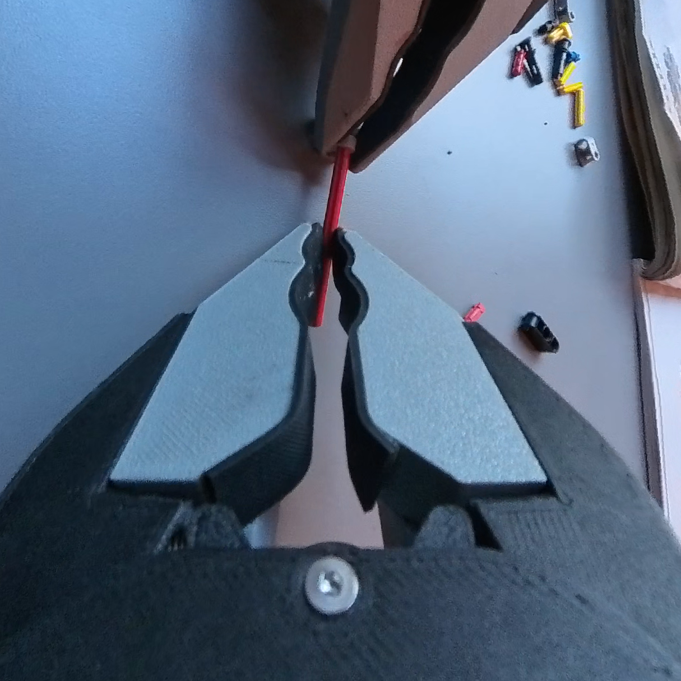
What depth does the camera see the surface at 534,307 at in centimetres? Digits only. 22.4
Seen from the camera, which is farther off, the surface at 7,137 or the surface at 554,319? surface at 554,319
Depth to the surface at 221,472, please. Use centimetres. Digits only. 6.8
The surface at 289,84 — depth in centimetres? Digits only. 14.2
